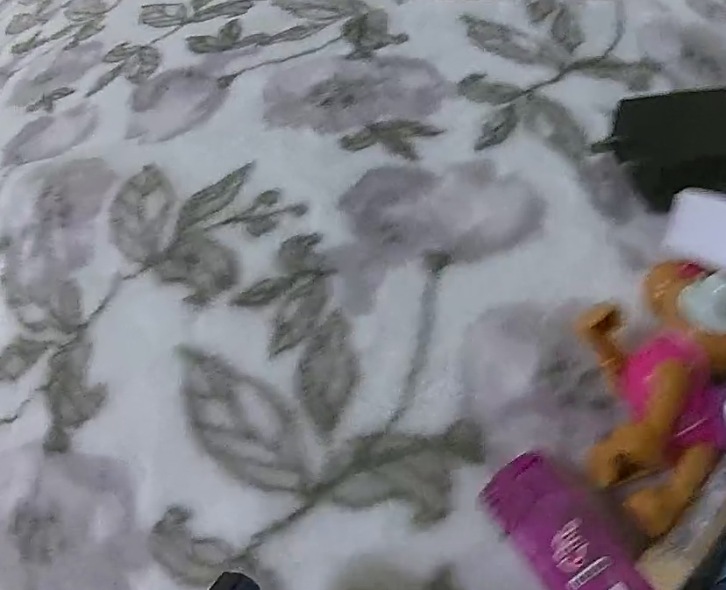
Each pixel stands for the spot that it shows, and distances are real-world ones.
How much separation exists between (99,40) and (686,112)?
1.068 ft

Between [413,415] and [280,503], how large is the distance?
0.043m

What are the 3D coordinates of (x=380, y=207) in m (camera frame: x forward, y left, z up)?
(0.181, -0.005, 0.030)

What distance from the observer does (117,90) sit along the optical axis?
24.9 cm

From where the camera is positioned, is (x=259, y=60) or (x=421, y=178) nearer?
(x=421, y=178)

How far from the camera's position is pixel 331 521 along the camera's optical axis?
0.131 metres

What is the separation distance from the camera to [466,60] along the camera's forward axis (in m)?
0.221

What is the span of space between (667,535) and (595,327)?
5.6 cm

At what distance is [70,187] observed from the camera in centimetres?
21.4

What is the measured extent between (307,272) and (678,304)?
0.109 meters

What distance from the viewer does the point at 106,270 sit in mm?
186

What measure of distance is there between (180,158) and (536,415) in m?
0.169

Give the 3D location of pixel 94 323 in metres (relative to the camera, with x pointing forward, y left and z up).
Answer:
(0.175, 0.096, -0.005)

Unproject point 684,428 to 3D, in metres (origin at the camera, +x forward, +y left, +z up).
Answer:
(0.110, -0.077, -0.030)

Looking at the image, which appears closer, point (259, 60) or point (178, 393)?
point (178, 393)

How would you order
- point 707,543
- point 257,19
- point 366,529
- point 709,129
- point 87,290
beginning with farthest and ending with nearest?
point 257,19, point 87,290, point 709,129, point 366,529, point 707,543

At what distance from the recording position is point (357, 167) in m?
0.192

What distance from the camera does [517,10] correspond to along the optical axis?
241mm

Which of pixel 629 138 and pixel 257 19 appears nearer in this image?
pixel 629 138

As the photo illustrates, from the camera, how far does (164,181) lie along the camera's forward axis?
0.669 ft

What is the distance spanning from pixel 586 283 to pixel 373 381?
0.072 m

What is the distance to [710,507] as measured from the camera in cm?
10.3

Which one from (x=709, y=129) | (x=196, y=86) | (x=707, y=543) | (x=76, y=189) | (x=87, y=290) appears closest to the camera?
(x=707, y=543)
